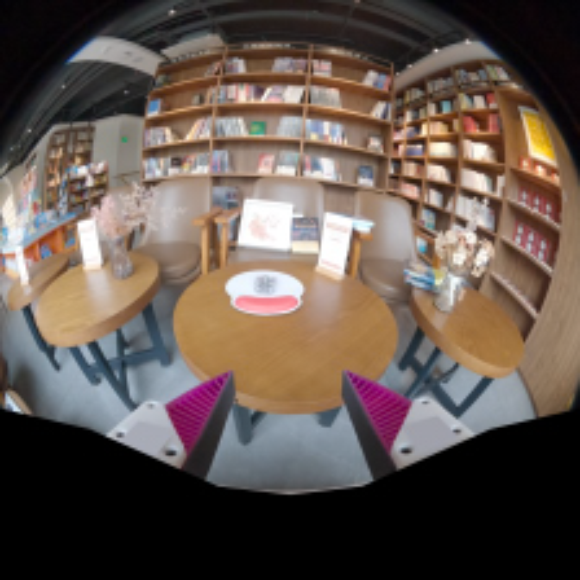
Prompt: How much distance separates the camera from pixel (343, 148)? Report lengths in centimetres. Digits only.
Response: 198.0

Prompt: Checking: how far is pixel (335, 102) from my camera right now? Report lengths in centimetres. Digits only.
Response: 156.4

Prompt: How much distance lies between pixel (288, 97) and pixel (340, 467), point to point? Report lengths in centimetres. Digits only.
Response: 266.5

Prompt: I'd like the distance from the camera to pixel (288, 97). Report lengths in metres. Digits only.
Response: 1.551

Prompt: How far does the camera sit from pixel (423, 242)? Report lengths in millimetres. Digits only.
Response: 2862

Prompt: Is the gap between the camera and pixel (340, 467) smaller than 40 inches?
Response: yes

